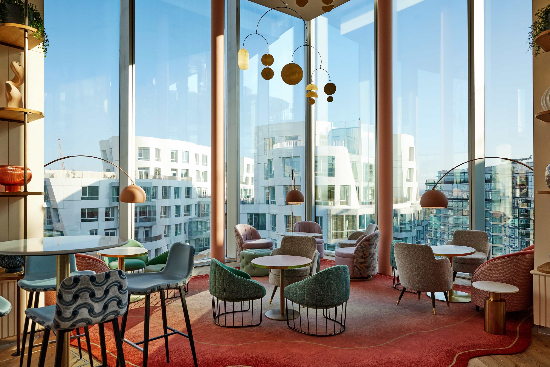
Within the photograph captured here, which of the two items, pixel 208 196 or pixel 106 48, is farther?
pixel 208 196

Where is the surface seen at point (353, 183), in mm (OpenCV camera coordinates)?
(1678, -5, 7719)

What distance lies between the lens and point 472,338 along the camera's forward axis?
370cm

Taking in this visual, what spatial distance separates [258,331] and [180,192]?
3774 millimetres

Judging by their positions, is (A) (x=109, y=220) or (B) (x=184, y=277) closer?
(B) (x=184, y=277)

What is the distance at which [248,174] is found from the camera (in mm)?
7875

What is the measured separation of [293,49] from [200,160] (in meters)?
3.47

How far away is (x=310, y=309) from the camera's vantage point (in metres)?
4.66

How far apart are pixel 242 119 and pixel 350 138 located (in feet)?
7.66

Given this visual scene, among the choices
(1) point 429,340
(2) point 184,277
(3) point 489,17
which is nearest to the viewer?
(2) point 184,277

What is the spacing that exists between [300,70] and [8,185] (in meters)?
3.22

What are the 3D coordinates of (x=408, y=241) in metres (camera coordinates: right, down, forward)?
(2.50, 1.09, 6.81)

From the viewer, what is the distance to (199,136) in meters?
7.16

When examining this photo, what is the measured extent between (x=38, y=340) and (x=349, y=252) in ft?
14.8

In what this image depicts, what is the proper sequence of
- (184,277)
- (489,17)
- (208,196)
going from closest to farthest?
(184,277)
(489,17)
(208,196)

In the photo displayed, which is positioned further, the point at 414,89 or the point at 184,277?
the point at 414,89

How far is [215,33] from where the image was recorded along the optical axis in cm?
684

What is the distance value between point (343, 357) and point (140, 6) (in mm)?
6497

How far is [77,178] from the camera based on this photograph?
5926 millimetres

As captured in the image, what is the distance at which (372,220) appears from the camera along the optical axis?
7402 mm

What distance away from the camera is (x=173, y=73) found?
6895 millimetres

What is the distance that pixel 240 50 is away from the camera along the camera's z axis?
14.7 ft

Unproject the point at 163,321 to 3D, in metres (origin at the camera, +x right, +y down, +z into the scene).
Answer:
(-1.02, 1.26, 3.30)
